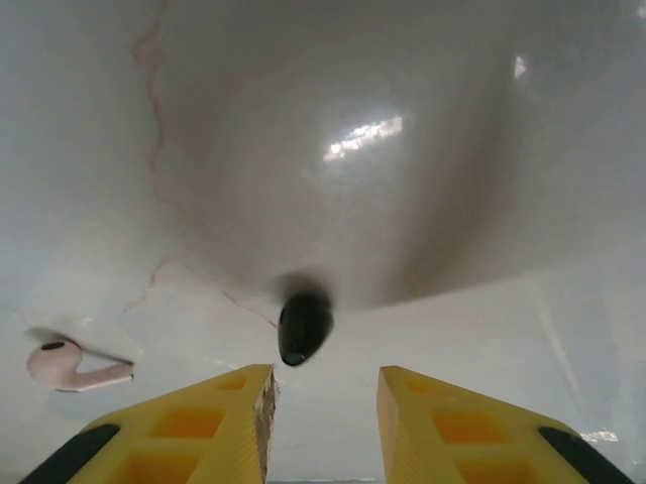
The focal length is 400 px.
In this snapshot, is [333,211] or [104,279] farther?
[104,279]

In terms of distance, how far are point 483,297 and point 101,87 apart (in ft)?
0.289

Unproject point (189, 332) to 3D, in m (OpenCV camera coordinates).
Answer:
(-0.041, 0.028, 0.122)

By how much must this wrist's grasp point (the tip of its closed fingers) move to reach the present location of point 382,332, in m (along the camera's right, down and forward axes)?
(0.016, -0.008, 0.017)

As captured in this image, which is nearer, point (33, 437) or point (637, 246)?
point (637, 246)

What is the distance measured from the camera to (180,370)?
146 millimetres

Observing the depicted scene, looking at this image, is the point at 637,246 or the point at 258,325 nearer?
the point at 637,246

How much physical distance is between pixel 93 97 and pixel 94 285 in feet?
0.200

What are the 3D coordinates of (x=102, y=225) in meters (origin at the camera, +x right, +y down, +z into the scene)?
(-0.048, -0.004, 0.086)

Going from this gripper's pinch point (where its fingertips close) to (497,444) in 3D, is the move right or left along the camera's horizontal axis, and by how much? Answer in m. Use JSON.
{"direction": "right", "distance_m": 0.026}

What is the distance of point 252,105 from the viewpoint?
2.39 inches

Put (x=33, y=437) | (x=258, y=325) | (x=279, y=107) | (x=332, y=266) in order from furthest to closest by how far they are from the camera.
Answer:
1. (x=33, y=437)
2. (x=258, y=325)
3. (x=332, y=266)
4. (x=279, y=107)

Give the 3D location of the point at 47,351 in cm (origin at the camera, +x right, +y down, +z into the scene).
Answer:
(-9.0, 3.6, 12.9)

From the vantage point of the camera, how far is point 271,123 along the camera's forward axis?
6.3 centimetres

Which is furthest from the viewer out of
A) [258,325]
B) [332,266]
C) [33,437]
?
[33,437]

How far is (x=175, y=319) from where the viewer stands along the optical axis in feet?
0.381

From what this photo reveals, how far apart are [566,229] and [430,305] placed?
3.5cm

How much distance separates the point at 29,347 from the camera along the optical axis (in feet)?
0.471

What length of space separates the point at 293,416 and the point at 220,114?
0.151 meters

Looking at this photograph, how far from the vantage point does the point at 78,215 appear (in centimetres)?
8.4

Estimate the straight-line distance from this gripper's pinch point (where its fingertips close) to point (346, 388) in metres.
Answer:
0.055

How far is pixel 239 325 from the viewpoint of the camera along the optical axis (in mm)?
115

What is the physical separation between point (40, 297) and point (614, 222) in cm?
14.3

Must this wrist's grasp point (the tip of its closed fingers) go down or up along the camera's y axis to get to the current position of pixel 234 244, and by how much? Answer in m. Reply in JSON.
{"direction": "up", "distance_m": 0.033}

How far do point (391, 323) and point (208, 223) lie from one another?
0.180 ft

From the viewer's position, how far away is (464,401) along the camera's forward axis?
0.072 meters

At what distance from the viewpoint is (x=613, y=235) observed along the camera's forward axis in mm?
75
